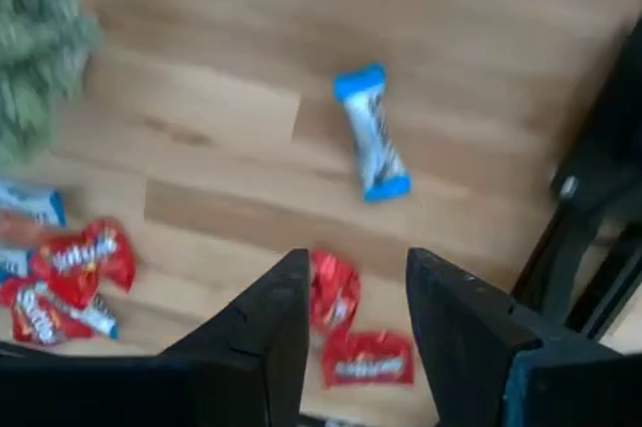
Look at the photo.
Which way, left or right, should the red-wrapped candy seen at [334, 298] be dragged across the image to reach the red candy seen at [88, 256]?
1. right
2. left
2. left
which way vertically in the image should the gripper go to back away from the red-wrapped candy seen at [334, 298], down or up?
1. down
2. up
2. up
